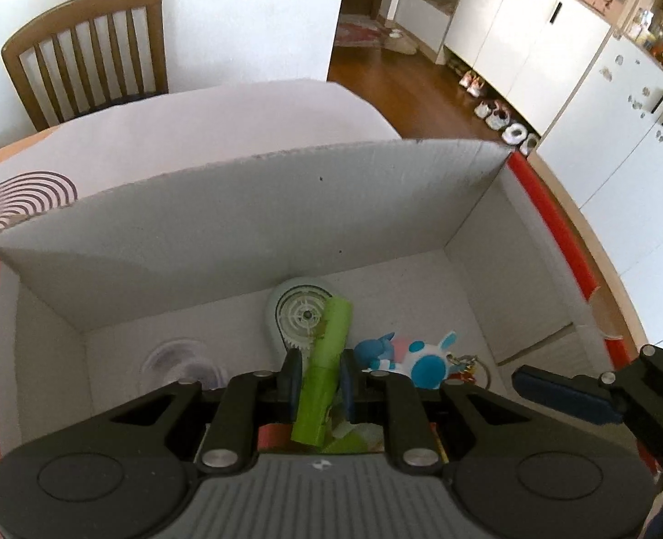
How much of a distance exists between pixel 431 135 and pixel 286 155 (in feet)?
5.530

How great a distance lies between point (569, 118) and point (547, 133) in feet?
0.562

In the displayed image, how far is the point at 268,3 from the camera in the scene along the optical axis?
2.485ft

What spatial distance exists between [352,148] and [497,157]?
0.094 m

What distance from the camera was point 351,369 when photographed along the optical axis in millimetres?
114

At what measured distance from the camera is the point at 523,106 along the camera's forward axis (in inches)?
60.76

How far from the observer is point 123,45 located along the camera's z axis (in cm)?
66.1

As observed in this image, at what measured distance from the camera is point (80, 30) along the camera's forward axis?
548mm

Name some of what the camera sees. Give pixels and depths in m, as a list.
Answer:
- blue-and-white toy (416, 360): 0.160 m
- chair (92, 53): 0.627 m
- wood floor (416, 90): 1.824 m
- cardboard box (251, 209): 0.154 m

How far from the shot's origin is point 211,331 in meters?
0.201

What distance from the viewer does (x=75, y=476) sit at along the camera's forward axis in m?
0.043

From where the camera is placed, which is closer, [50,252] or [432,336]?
[50,252]

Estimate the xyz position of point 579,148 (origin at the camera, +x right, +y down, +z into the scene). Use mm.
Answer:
(1245, -610, 1301)

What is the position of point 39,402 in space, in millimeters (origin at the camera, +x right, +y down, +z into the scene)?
(-133, 60, 104)

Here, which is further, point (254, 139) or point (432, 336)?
point (254, 139)

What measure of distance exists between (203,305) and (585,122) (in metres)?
1.828

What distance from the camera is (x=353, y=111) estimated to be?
0.331 metres

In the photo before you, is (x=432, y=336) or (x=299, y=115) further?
(x=299, y=115)
